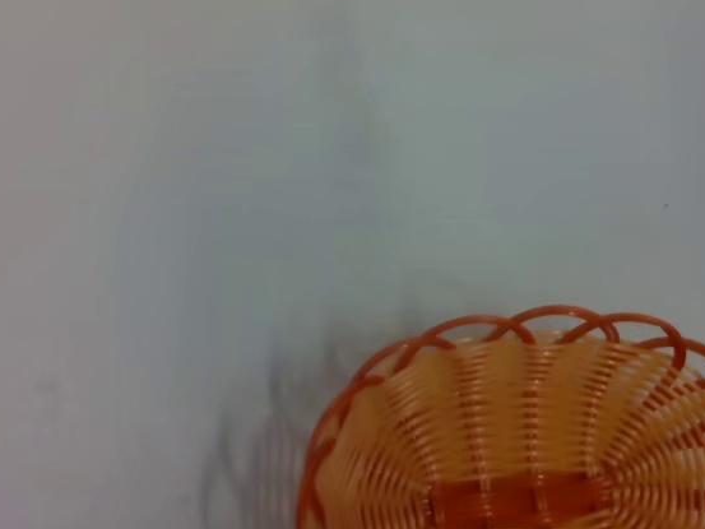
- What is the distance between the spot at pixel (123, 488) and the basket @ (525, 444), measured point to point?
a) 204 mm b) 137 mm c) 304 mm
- b
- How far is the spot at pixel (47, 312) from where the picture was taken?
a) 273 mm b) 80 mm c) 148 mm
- a
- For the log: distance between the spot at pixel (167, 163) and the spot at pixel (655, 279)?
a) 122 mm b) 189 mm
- b
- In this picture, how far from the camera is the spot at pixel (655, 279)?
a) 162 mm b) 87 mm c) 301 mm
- c
